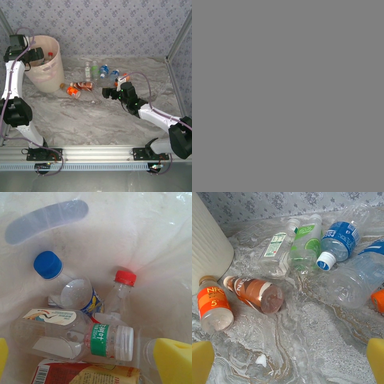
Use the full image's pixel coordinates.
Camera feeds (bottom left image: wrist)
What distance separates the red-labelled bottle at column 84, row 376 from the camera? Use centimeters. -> 17.6 centimeters
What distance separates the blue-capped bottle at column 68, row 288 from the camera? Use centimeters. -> 26.6 centimeters
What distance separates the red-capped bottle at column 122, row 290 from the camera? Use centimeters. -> 23.6 centimeters
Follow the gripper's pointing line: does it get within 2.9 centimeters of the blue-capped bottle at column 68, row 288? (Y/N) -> N
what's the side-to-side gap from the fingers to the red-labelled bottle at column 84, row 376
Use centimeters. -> right: 0.5 centimeters
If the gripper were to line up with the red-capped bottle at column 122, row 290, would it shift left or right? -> right
